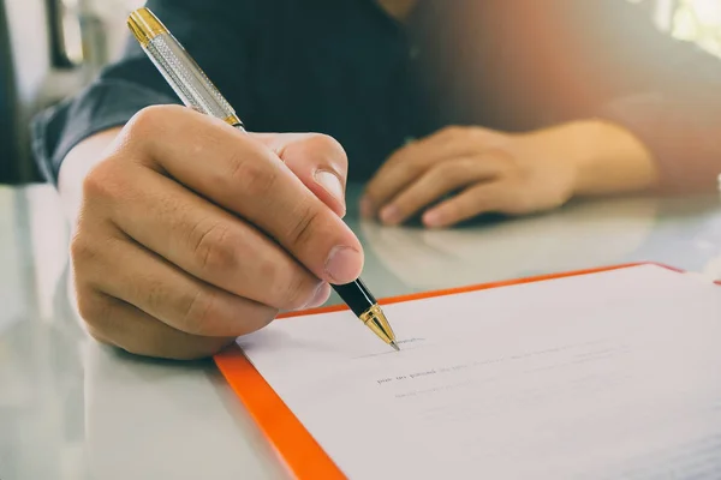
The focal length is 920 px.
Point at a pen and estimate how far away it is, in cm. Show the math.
Position in the image: (224, 111)
Edges: (135, 12), (397, 348)
Size in pixels = √((397 - 135)² + (348 - 12)²) = 426 px
Real size ≈ 13.0 cm
Distance = focal length · real size / size in pixels = 920 · 13.0 / 426 = 28.1 cm
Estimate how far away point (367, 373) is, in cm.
24.1
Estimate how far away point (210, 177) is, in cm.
24.6
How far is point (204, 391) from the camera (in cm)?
24.1
